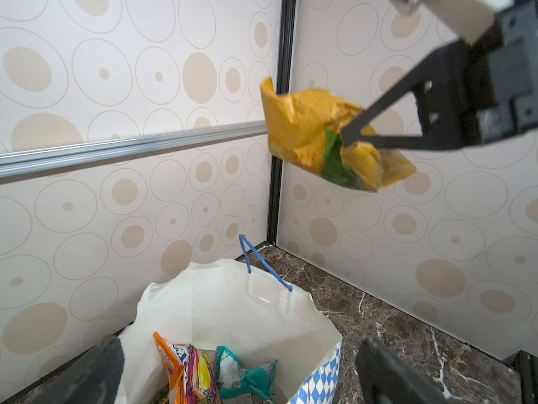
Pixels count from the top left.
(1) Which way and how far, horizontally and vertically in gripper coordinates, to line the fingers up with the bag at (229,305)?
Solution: left 1.9 cm / down 25.6 cm
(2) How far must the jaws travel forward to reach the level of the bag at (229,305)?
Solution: approximately 25.9 cm
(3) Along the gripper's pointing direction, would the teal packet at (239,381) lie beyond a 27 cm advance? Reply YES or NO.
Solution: NO
